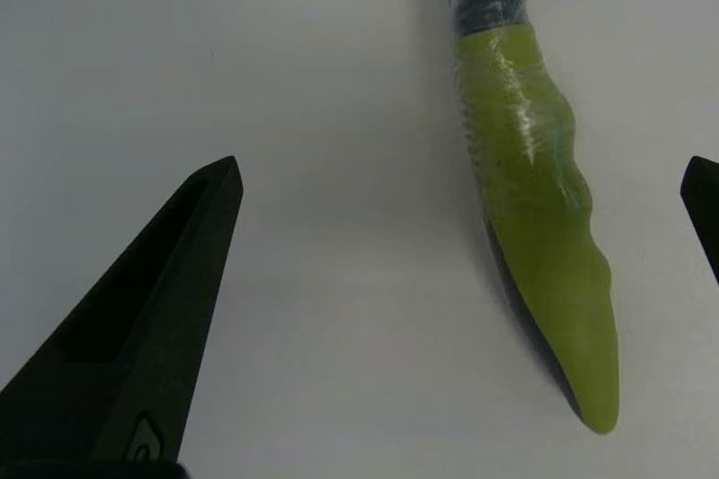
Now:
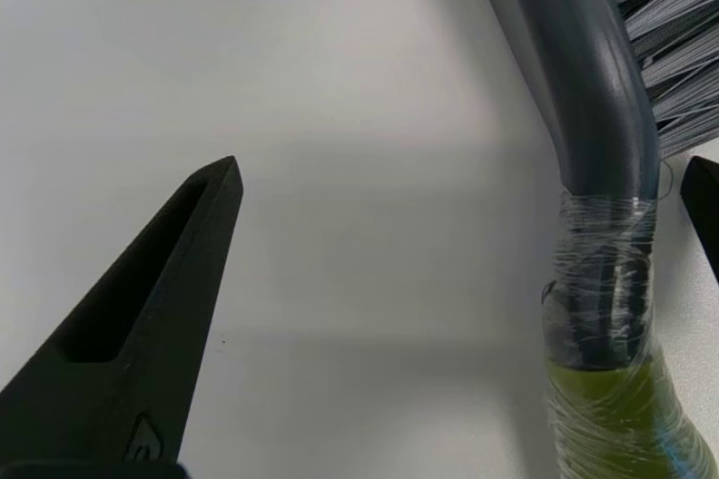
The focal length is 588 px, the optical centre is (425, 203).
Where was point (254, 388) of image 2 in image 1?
[239, 116]
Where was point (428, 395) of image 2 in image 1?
[375, 114]
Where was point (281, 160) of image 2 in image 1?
out of view
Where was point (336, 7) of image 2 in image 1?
out of view
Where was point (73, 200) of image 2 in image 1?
out of view
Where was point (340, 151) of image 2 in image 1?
out of view
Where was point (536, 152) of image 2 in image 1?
out of view
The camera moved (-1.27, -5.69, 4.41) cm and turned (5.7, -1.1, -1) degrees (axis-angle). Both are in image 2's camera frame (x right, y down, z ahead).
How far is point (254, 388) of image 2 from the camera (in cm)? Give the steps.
Same point in image 1: (239, 116)
Lens distortion: small
Without the rotation = (239, 116) rotated by (-5.7, 1.1, 1) degrees = (254, 172)
Disparity in y = 172 - 388 = -216 px
Pixels from centre = 172 - 203 = -31 px
Depth = (focal length * move down - pixels from centre * move ahead) / disparity = (588 * (-5.69) - (-31) * 4.41) / (-216) = (-3345.72 - (-136.71)) / (-216) = -3209.01 / (-216) = 14.9 cm
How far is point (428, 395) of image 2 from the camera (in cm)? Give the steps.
Same point in image 1: (375, 114)
Lens distortion: small
Without the rotation = (375, 114) rotated by (-5.7, 1.1, 1) degrees = (388, 172)
Disparity in y = 172 - 395 = -223 px
Pixels from centre = 172 - 203 = -31 px
Depth = (focal length * move down - pixels from centre * move ahead) / disparity = (588 * (-5.69) - (-31) * 4.41) / (-223) = (-3345.72 - (-136.71)) / (-223) = -3209.01 / (-223) = 14.4 cm
